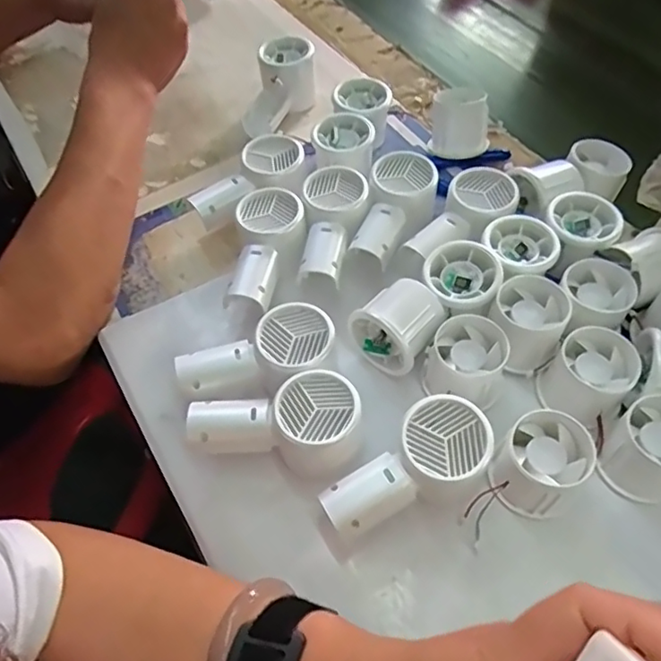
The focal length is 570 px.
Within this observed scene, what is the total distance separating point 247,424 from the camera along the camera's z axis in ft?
1.22

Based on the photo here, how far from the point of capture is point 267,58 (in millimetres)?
594

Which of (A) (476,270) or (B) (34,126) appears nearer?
(A) (476,270)

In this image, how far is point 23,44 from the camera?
67.9 cm

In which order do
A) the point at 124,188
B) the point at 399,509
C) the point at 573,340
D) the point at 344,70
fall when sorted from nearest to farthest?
the point at 399,509
the point at 573,340
the point at 124,188
the point at 344,70

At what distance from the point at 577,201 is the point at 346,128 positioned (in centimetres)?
21.6

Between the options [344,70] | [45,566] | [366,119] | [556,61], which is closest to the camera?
[45,566]

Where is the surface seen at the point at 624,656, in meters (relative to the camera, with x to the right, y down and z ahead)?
(0.094, 0.104, 0.182)

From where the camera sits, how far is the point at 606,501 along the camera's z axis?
0.38 metres

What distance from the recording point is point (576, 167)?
49.5cm

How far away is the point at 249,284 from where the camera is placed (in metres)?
0.44

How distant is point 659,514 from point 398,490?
0.18 metres

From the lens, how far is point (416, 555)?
362 mm

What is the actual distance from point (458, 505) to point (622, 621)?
7.08 inches

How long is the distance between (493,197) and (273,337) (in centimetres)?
22.2

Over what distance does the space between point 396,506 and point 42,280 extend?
28.9 cm

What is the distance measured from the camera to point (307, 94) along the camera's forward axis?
614 millimetres

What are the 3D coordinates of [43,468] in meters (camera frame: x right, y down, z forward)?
(-0.384, 0.185, 0.766)

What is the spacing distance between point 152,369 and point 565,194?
36.2cm

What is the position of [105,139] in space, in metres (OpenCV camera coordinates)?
(-0.196, -0.166, 0.497)

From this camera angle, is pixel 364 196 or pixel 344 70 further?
pixel 344 70

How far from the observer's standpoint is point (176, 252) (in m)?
0.52

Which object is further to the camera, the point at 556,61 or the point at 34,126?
the point at 556,61
